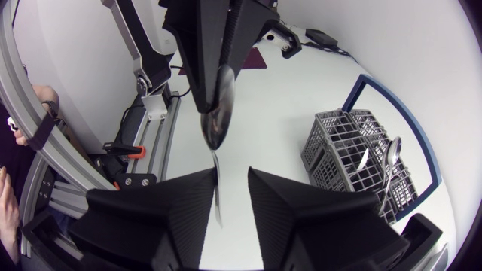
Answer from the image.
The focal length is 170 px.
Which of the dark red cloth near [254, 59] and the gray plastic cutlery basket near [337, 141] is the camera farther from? the dark red cloth
